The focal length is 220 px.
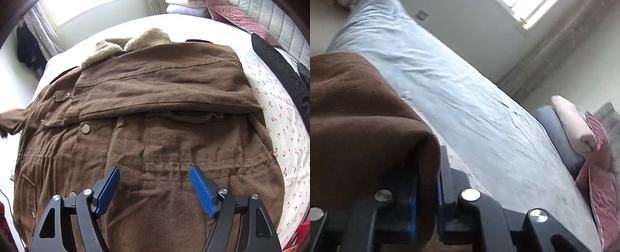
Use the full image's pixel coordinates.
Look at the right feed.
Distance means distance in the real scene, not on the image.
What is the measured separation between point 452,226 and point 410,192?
0.021 m

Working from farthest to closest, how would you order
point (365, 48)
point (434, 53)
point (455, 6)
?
1. point (455, 6)
2. point (434, 53)
3. point (365, 48)

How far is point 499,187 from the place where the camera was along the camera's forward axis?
0.585 m

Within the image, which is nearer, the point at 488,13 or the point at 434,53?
the point at 434,53

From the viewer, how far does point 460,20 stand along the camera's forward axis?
189.1 centimetres

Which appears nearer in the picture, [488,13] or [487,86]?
[487,86]

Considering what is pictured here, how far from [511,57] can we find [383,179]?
2407 millimetres

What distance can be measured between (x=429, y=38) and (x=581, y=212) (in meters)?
1.279

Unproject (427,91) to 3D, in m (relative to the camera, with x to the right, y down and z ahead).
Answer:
(-0.104, -0.095, 0.613)

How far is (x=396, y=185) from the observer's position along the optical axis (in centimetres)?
8.1

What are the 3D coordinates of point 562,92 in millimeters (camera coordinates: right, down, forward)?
(1111, -340, 2317)

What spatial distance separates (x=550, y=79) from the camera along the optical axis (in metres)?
2.482

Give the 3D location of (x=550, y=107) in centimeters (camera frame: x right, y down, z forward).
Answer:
(72.6, -13.3, 179.2)

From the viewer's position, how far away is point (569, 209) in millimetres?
993

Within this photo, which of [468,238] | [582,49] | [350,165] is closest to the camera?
[468,238]

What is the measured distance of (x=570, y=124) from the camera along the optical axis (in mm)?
1506

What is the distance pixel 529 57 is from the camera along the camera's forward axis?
2298 millimetres

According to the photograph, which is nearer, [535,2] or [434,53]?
[434,53]

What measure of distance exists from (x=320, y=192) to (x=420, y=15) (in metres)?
1.975

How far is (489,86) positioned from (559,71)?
1600mm

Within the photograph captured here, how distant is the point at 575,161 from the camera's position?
1.454 metres

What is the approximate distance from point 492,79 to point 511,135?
159.4 cm

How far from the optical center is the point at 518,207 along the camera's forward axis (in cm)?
59.4
